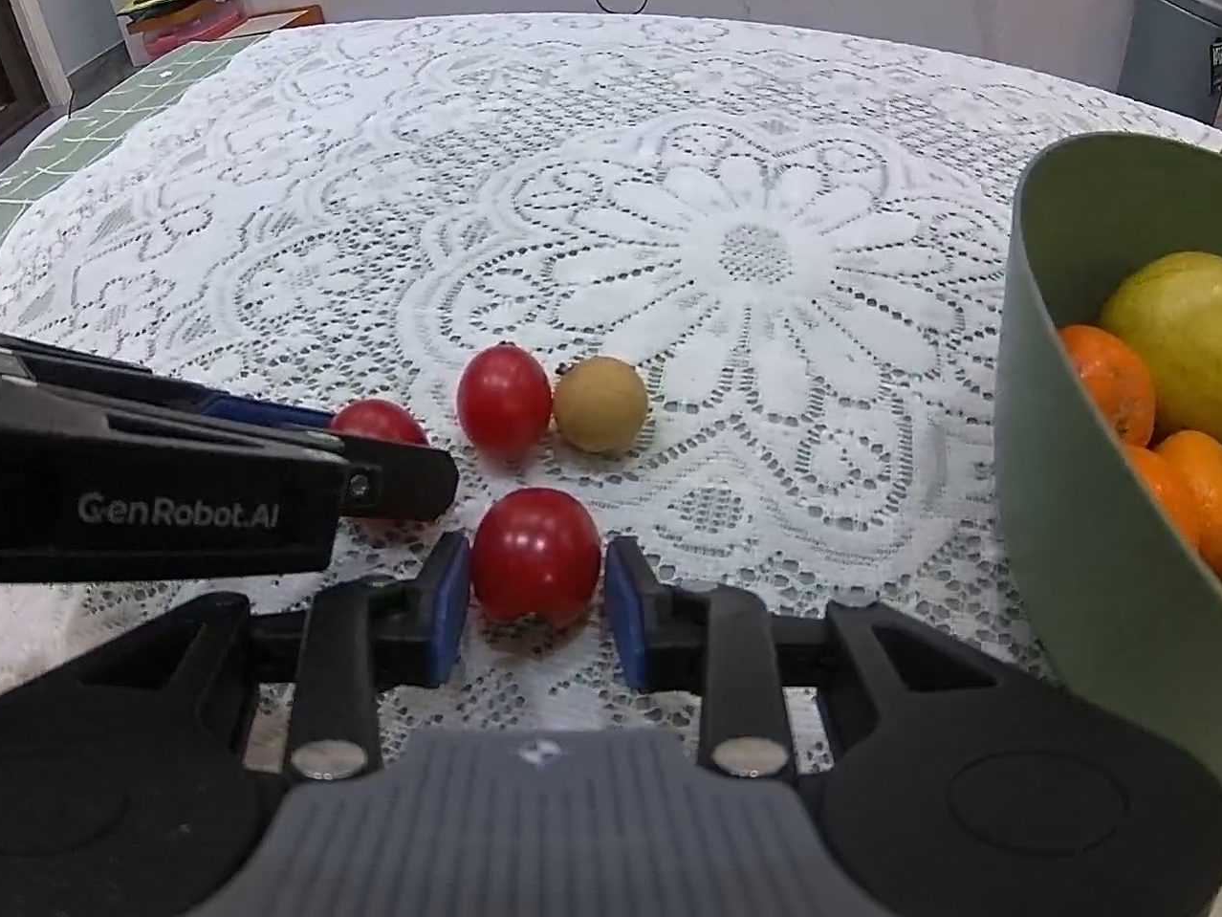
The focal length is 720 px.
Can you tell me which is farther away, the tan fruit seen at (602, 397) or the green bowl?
the tan fruit
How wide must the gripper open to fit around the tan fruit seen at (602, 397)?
around 2.5 cm
